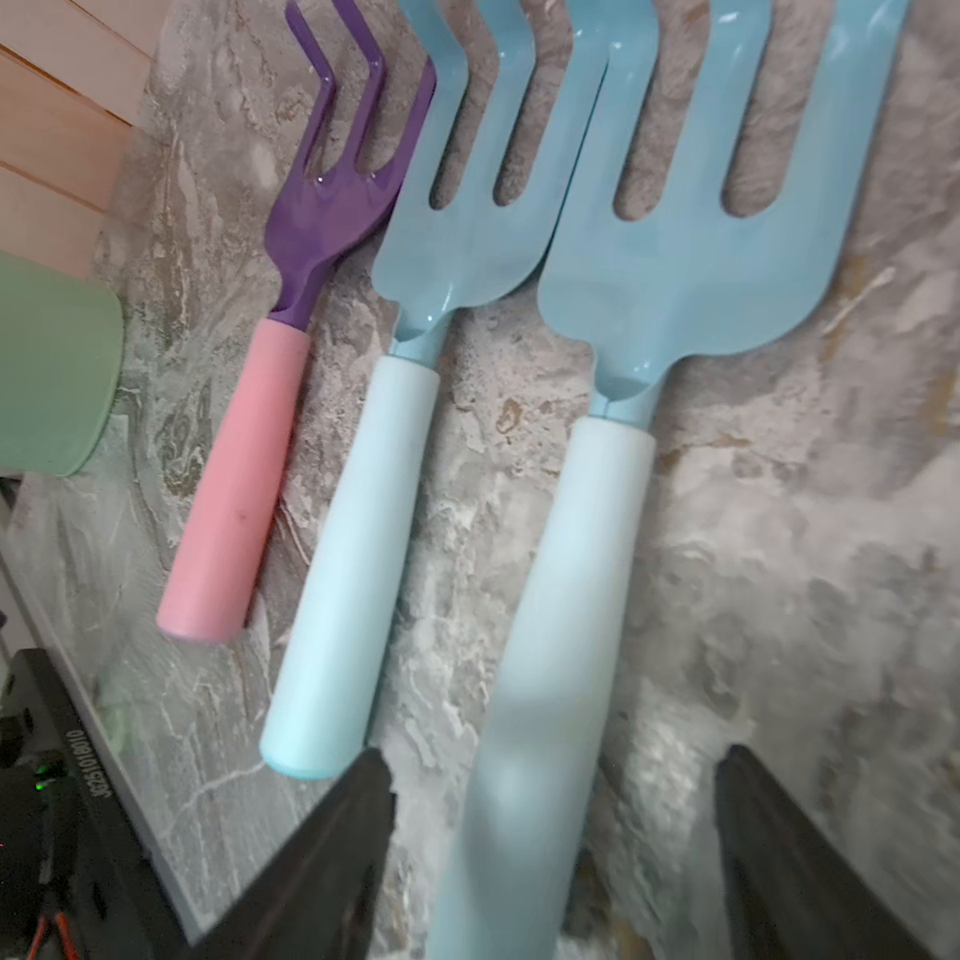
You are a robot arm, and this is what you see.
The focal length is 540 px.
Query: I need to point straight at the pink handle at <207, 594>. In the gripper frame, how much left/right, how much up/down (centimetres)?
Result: left 11.4 cm and down 2.2 cm
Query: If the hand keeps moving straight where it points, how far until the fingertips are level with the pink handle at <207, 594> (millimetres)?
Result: 75 mm
